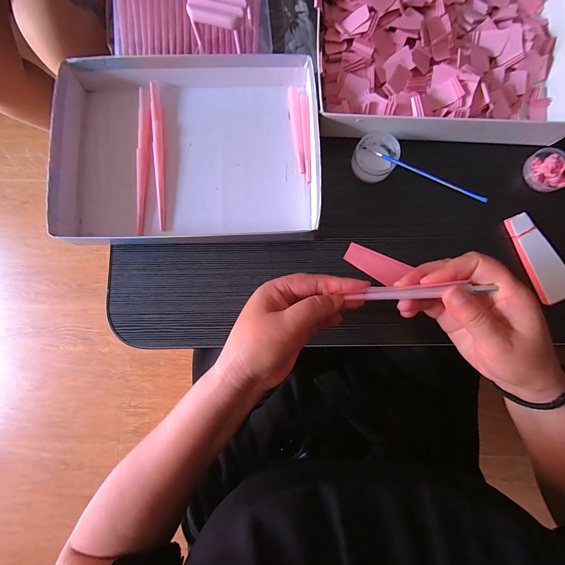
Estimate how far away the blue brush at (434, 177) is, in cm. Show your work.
Opposite edges: (371, 151), (488, 202)
Physical size parallel to the image plane ~ 13.9 cm
Size in pixels = sqrt((488 - 371)**2 + (202 - 151)**2) = 128 px
Focal length ~ 270 px
Distance from the camera = focal length * physical size / size in pixels = 270 * 13.9 / 128 = 29.3 cm
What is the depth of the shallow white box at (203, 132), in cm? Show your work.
Opposite edges: (48, 150), (320, 150)
Physical size parallel to the image plane ~ 32.4 cm
Size in pixels = 320 - 48 = 272 px
Distance from the camera = focal length * physical size / size in pixels = 270 * 32.4 / 272 = 32.2 cm
